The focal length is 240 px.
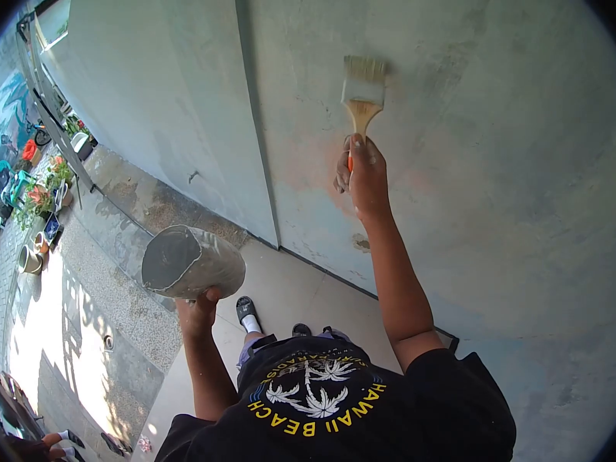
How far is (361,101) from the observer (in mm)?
305

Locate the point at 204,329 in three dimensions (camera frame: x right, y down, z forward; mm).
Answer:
(-142, 136, 283)

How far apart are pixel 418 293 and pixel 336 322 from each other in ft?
3.801

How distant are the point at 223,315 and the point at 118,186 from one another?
166.8 centimetres

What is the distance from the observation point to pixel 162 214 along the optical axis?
1.646 m

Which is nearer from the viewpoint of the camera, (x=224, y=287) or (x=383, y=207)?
(x=224, y=287)

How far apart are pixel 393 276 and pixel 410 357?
13.3 cm

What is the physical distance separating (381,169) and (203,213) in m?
1.613

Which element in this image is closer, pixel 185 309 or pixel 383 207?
pixel 185 309

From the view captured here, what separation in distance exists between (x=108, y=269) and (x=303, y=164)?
6.052 feet

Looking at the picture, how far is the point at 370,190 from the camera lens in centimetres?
31.1

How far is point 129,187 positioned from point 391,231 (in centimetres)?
225.5

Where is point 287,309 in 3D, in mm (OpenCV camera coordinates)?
(-124, 482, 1392)

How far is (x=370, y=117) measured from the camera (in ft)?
1.021

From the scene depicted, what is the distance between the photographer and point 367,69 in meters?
0.288

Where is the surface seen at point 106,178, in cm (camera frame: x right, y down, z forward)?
(-212.2, -55.9, 177.1)

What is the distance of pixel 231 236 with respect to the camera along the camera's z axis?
1590mm

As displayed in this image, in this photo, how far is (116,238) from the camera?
1.512m

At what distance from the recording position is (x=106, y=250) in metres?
1.449

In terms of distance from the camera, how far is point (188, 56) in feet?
1.411
